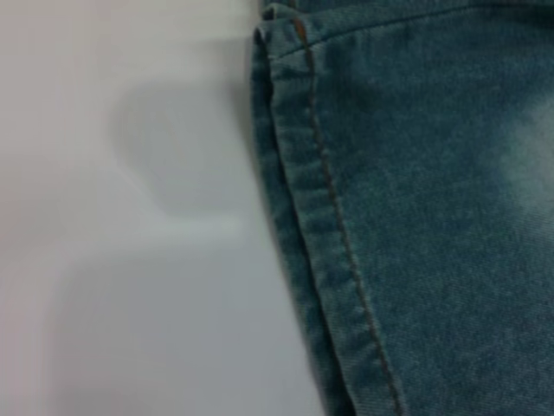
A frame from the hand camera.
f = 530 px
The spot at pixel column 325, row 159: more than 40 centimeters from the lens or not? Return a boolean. False
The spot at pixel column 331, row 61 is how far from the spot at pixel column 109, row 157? 9.5 centimeters
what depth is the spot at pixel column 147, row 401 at 18.8 centimeters
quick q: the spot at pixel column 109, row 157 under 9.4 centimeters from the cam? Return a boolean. False
